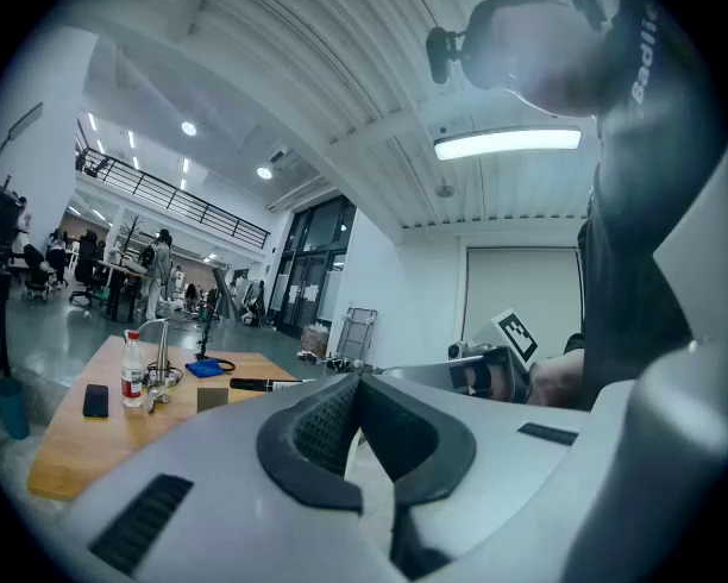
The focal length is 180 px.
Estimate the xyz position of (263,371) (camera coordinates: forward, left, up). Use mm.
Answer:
(913, 582, -472)

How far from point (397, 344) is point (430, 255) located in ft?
5.109

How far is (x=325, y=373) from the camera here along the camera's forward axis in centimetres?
267.5

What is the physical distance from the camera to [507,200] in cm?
184.0

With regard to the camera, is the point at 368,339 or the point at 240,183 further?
the point at 240,183

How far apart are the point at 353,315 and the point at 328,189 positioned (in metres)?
3.156

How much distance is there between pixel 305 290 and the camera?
4428 millimetres

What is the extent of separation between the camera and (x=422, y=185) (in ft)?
6.609

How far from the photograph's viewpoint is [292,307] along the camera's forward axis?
4.558m

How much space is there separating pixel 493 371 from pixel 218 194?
6451mm

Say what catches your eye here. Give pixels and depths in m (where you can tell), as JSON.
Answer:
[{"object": "holder", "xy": [211, 399], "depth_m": 0.330}, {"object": "marker", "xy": [262, 384]}]

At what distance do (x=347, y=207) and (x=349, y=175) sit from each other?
2566 mm

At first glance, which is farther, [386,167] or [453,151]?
[386,167]

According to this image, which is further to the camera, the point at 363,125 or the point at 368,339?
the point at 368,339

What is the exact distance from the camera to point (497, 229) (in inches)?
89.32

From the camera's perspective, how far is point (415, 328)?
2714 mm

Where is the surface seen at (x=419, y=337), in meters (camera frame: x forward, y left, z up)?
(2.659, -0.850, -0.705)

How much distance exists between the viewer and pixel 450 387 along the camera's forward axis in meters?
0.153
